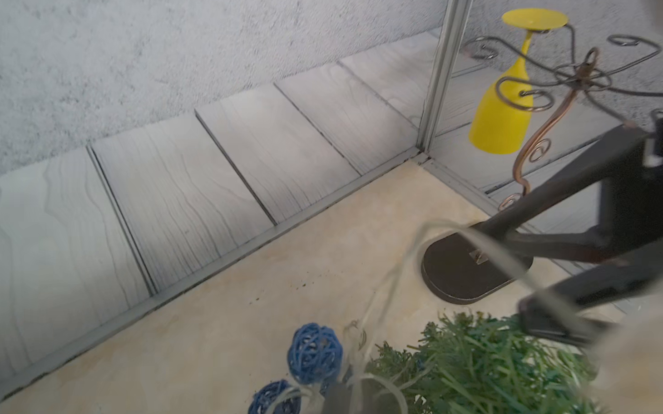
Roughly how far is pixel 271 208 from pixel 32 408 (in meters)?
0.405

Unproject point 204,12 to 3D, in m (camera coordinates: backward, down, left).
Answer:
(-0.364, -0.209, 0.146)

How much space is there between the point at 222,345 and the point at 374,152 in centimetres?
46.7

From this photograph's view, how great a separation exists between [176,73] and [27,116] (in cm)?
15.0

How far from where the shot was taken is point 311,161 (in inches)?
23.05

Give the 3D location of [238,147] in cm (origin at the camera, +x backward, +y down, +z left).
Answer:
(-47.9, -8.5, 14.3)

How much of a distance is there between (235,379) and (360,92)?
489 mm

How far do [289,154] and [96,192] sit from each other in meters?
0.279

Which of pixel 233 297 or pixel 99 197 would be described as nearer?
pixel 99 197

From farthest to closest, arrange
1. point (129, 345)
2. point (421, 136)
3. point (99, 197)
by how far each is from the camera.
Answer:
point (421, 136)
point (129, 345)
point (99, 197)

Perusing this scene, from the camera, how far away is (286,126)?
0.517m

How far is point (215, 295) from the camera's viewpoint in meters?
0.493

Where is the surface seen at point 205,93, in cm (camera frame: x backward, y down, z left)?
(-41.7, -14.0, 16.7)

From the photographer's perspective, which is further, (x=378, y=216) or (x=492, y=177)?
(x=492, y=177)

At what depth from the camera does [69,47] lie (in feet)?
1.018

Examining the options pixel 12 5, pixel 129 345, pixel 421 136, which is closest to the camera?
pixel 12 5

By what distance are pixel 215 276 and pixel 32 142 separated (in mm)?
281

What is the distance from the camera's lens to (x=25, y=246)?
0.360 m

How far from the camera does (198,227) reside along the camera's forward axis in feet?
1.631

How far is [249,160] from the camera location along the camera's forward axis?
1.645ft

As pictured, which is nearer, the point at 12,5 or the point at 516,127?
the point at 12,5

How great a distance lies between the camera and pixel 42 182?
0.352 meters

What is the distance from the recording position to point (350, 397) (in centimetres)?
8.4
